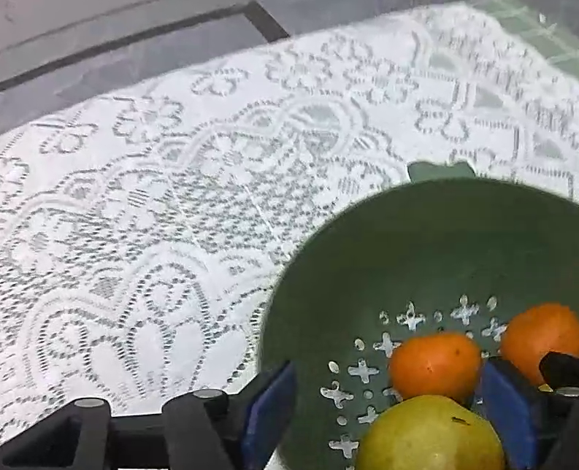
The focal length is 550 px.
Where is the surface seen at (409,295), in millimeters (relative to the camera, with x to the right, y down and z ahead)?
(66, 34, 296)

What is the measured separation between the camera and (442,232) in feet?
0.903

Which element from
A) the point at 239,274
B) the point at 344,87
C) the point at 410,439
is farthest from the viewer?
the point at 344,87

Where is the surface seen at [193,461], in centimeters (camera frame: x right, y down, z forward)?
(-1.6, 3.5, 8.0)

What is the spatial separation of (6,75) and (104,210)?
1.239m

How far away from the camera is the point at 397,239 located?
271mm

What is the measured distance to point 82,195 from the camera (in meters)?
0.387

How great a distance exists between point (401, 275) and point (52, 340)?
212 millimetres

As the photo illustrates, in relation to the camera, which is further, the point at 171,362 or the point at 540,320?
the point at 171,362

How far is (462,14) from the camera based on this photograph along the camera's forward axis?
550 millimetres

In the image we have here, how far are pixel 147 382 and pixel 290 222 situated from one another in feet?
0.456

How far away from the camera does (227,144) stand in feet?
1.358

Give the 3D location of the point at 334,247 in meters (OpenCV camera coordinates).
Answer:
(0.020, 0.006, 0.251)

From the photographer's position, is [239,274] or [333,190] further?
[333,190]

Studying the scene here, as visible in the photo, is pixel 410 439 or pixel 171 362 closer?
pixel 410 439

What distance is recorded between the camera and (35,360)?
29.9 cm

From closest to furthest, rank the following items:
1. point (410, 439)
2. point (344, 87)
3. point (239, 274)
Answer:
1. point (410, 439)
2. point (239, 274)
3. point (344, 87)

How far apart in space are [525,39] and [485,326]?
1.219ft

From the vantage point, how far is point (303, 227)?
14.00 inches

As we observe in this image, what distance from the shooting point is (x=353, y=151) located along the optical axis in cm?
40.2

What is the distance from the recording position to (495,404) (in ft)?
0.413

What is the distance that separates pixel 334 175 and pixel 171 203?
0.117m

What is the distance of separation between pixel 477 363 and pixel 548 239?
7.7cm
